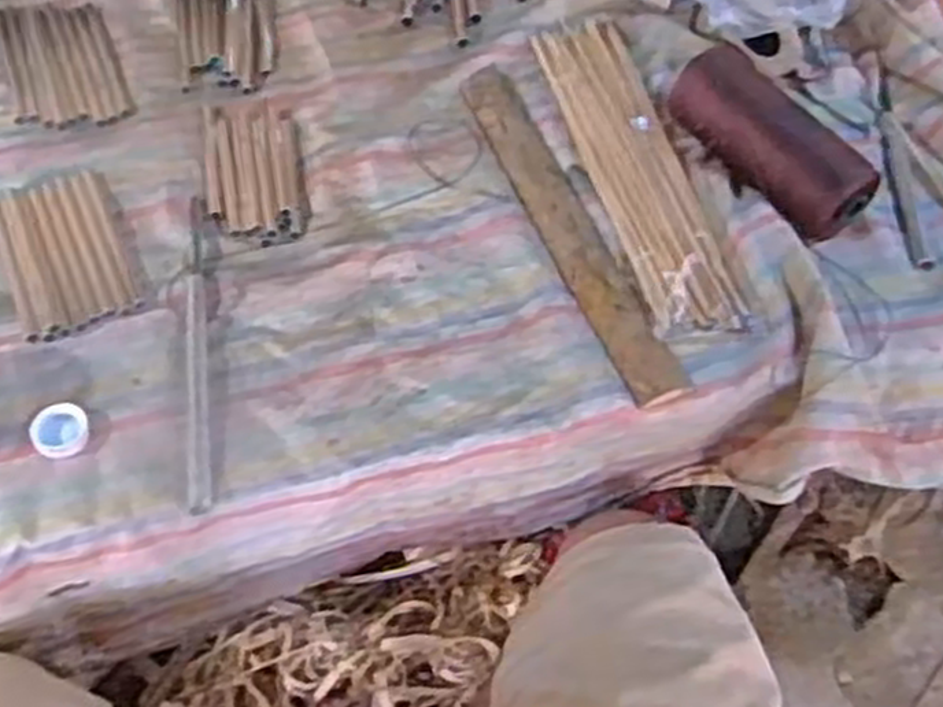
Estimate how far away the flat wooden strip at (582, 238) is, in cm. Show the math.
Endpoints: (473, 74), (669, 400)
Real span ≈ 26.6 cm
Span in pixels = √((669 - 473)² + (400 - 74)²) = 380 px
Focal length ≈ 1090 px
Distance = focal length · real span / span in pixels = 1090 · 26.6 / 380 = 76.3 cm
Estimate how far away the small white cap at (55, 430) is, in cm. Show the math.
Endpoints: (27, 430), (90, 430)
Real span ≈ 3.6 cm
Span in pixels = 90 - 27 = 63 px
Distance = focal length · real span / span in pixels = 1090 · 3.6 / 63 = 62.3 cm
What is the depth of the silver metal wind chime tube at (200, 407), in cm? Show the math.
Endpoints: (197, 273), (200, 513)
Real span ≈ 14.6 cm
Span in pixels = √((200 - 197)² + (513 - 273)²) = 240 px
Distance = focal length · real span / span in pixels = 1090 · 14.6 / 240 = 66.3 cm
